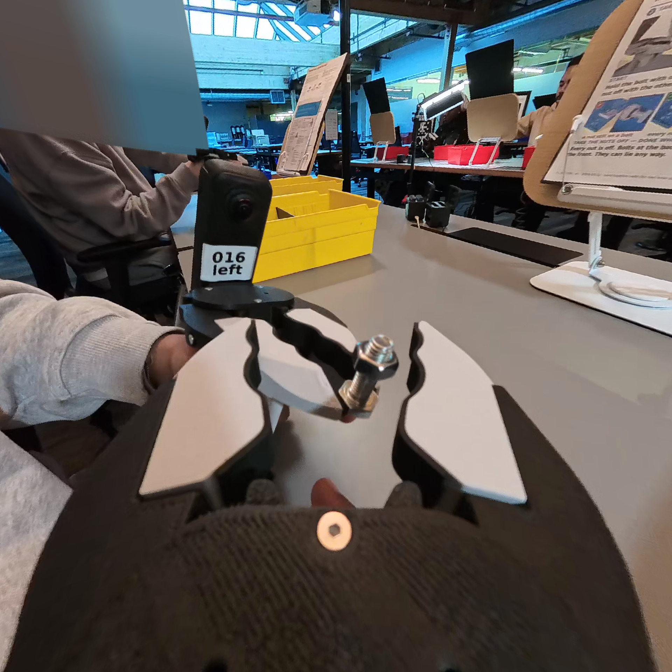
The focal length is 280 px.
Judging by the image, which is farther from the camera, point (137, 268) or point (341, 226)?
point (137, 268)

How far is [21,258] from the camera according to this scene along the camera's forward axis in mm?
2797

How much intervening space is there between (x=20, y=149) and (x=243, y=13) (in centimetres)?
674.8

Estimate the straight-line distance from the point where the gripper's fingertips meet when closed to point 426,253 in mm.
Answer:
512

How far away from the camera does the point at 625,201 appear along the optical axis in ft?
1.021

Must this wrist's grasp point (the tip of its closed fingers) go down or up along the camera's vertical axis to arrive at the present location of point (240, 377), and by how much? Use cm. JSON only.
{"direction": "down", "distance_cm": 2.1}

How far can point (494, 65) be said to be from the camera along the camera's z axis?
1538mm

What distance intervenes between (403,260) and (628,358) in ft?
1.202

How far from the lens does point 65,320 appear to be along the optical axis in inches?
9.38

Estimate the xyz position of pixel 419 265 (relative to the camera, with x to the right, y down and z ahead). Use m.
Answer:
(0.161, -0.137, 0.544)

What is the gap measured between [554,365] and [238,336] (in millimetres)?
330

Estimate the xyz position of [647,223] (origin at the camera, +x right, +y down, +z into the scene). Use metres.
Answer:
(1.873, -0.677, 1.696)

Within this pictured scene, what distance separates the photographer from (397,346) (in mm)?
339

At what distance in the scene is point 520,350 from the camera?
0.321 metres

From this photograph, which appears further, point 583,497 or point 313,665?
point 583,497

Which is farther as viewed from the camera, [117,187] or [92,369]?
[117,187]

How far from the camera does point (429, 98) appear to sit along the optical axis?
1.936 metres

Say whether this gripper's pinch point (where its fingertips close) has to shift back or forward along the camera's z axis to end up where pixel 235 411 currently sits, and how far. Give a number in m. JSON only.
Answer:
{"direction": "back", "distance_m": 0.067}

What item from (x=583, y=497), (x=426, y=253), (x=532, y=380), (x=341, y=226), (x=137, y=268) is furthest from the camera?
(x=137, y=268)

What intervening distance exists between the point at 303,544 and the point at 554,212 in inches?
121.15

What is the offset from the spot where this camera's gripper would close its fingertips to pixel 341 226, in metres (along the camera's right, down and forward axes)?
(0.010, -0.195, 0.375)

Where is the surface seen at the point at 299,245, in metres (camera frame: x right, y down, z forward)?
(-0.066, -0.162, 0.502)

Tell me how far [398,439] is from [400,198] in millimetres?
3162

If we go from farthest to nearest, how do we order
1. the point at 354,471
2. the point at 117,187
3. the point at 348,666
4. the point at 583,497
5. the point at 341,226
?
the point at 117,187 → the point at 341,226 → the point at 354,471 → the point at 583,497 → the point at 348,666

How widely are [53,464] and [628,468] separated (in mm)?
522

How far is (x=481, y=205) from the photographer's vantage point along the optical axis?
7.008 ft

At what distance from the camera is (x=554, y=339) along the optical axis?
0.333 meters
